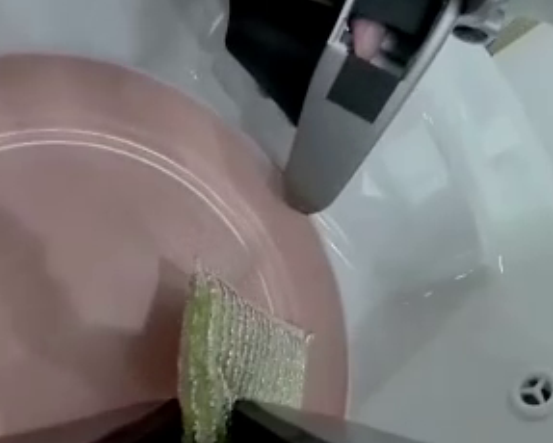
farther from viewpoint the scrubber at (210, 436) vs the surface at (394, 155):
the surface at (394, 155)
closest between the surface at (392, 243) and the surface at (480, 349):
the surface at (480, 349)
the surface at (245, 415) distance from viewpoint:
8.4cm
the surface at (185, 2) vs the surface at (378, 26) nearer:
the surface at (378, 26)
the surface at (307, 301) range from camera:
15.9cm
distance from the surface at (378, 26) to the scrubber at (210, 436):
14.8cm
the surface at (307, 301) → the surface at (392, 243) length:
9.9cm
